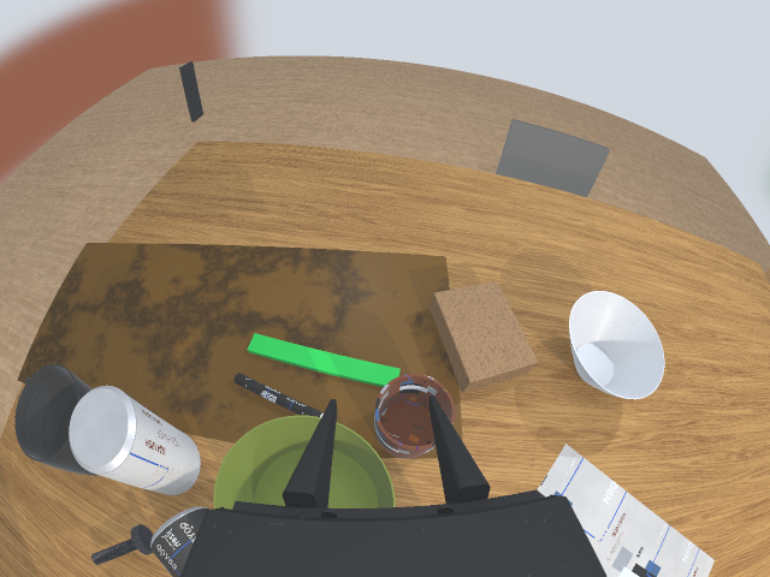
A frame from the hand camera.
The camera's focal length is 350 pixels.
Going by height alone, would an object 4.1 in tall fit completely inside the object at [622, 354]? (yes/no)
no

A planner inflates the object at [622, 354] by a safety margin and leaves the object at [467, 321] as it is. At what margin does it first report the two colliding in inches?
1.5 in

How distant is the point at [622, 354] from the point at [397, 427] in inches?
11.2 in

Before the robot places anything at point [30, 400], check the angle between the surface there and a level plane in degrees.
89 deg

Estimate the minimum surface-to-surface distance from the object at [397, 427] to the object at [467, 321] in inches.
1.4 in

